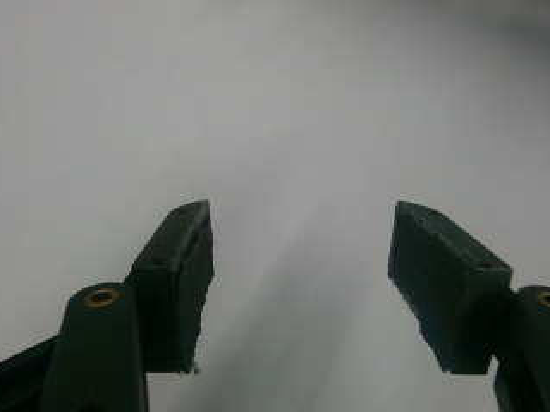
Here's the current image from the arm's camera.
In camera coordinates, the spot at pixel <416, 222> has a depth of 90 mm.
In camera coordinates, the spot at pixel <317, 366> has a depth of 161 mm.
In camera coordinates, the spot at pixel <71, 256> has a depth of 178 mm.
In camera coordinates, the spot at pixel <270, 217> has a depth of 198 mm.
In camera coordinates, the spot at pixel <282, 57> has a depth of 270 mm.
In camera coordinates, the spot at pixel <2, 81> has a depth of 237 mm.
